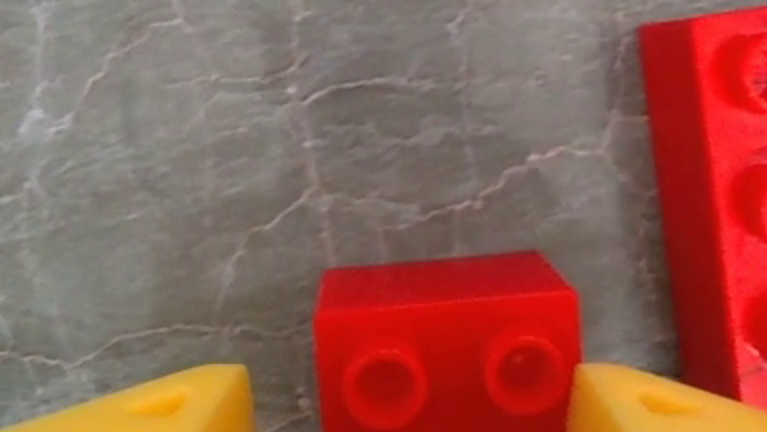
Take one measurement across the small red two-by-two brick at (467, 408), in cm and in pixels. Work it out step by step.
Actual size ≈ 2.9 cm
Opposite edges: (320, 421), (568, 400)
Size in pixels = sqrt((568 - 320)^2 + (421 - 400)^2) = 249 px
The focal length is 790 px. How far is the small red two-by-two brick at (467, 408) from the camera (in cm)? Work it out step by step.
Depth = focal length * actual size / size in pixels = 790 * 2.9 / 249 = 9.2 cm
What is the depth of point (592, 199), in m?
0.112
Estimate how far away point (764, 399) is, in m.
0.094
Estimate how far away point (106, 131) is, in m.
0.108
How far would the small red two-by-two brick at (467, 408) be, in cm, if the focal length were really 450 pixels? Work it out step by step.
Depth = focal length * actual size / size in pixels = 450 * 2.9 / 249 = 5.2 cm
